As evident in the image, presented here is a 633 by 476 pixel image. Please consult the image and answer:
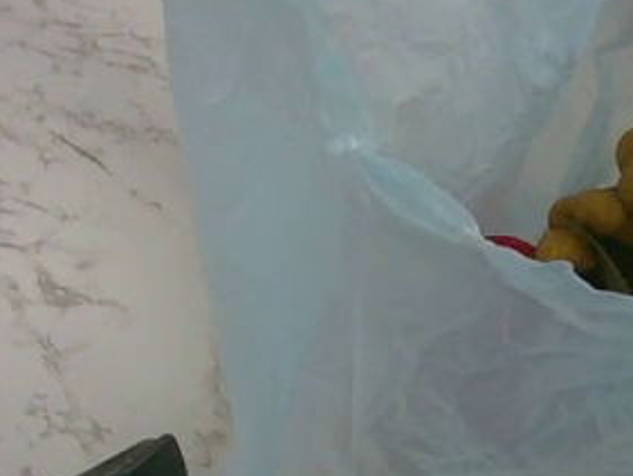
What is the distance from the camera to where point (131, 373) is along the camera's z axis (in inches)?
17.30

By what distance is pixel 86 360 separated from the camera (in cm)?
44.4

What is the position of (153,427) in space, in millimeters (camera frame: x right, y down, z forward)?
(-76, 90, 422)

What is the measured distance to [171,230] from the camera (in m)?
0.494

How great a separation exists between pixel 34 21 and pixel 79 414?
277mm

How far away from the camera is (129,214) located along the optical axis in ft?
1.638

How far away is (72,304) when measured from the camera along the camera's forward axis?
46.4cm

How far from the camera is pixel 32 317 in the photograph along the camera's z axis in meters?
0.458

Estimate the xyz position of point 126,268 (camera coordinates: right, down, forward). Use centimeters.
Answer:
(-9.7, 1.7, 47.7)

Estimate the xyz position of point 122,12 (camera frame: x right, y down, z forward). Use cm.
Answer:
(-12.0, -14.0, 59.7)

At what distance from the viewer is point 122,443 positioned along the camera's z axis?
1.369 feet

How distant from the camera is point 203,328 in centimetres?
45.6

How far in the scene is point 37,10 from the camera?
0.595 m
